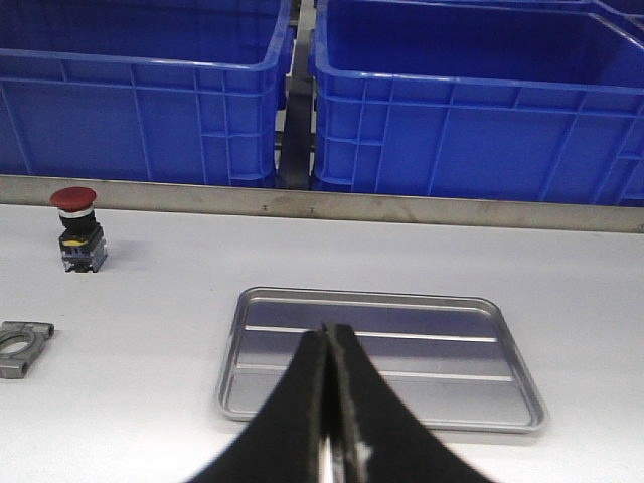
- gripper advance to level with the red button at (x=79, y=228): 13 in.
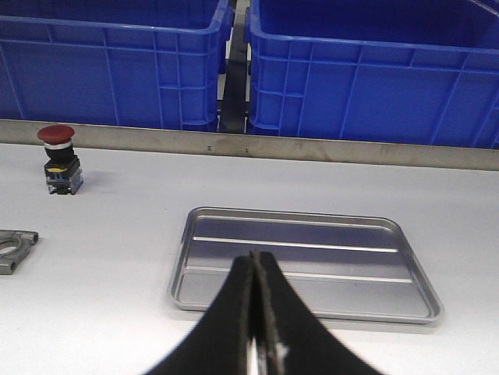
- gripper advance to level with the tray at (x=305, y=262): 9 in.
